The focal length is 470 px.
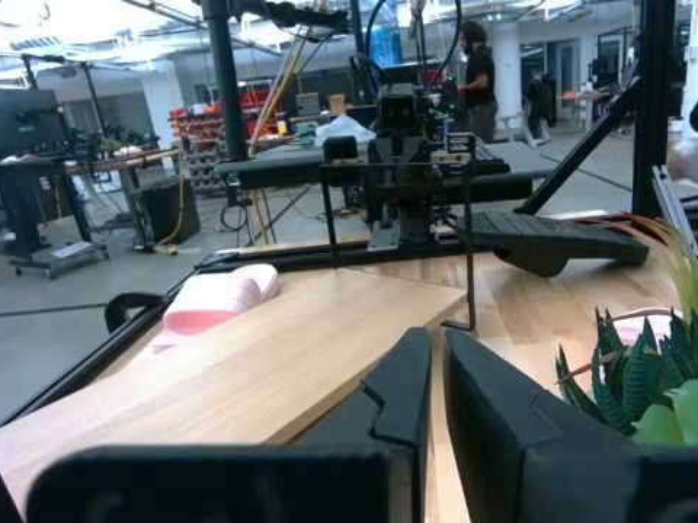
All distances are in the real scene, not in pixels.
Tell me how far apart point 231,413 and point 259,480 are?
342 millimetres

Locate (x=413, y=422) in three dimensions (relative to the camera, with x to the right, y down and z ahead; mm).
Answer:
(9, 22, 62)

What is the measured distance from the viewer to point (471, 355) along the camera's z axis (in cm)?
8.6

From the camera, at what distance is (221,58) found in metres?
1.01

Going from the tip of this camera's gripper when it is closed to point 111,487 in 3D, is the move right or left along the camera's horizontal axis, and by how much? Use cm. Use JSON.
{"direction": "left", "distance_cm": 3.8}

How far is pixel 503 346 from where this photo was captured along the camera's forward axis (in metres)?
0.47

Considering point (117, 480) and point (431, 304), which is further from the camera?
point (431, 304)

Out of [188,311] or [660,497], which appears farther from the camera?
[188,311]

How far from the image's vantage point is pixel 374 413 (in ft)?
0.21

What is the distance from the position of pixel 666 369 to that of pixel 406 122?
448mm

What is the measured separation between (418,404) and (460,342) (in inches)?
1.16

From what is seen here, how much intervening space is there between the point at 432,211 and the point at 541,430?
74.4 cm

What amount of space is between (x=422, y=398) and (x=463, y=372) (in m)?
0.01

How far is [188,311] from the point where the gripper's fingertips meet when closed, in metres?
0.50

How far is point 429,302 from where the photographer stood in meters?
0.47

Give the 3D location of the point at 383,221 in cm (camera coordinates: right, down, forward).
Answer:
(6.4, -7.2, 85.4)

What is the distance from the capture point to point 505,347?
470 mm

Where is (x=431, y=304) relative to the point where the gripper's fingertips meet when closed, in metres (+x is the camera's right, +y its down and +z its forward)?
(0.063, 0.023, 0.361)

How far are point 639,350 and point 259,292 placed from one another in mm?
511

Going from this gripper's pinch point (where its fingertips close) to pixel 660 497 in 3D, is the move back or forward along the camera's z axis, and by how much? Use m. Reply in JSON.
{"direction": "back", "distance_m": 0.074}

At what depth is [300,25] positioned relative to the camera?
125.5cm

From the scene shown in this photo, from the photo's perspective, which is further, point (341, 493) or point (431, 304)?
point (431, 304)

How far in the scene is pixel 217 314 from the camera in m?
0.55

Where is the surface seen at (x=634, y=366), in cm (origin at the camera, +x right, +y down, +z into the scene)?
(9.5, 3.5, 14.7)

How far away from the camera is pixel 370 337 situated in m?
0.42
